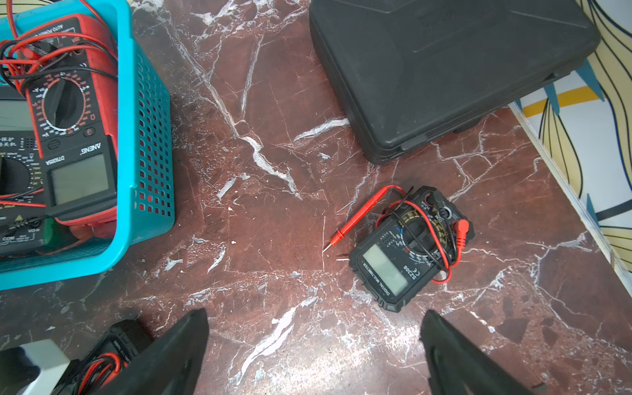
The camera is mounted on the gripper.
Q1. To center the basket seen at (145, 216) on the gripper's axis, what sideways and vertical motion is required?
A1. left: 168 mm, down: 30 mm

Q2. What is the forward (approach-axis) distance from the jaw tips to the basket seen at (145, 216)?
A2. 128 mm

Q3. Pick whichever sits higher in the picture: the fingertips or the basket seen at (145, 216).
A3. the basket seen at (145, 216)

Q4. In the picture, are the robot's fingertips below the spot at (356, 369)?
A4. no

